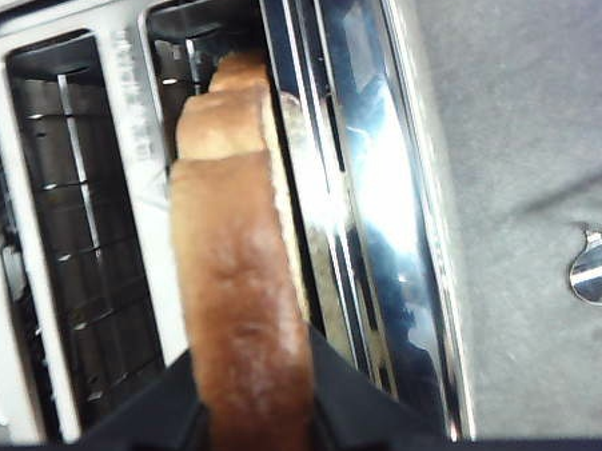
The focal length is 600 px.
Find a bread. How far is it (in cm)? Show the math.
Location: (239, 274)
Endpoints: (181, 300), (300, 283)
Apparent size = sqrt((300 - 181)**2 + (300 - 283)**2) = 120 px
Real size ~ 1.8 cm
Depth = focal length * real size / apparent size = 600 * 1.8 / 120 = 9.0 cm
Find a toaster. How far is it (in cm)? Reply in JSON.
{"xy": [87, 4], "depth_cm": 18.6}
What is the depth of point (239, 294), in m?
0.087
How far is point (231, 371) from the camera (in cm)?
8.6
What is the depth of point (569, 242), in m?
0.314
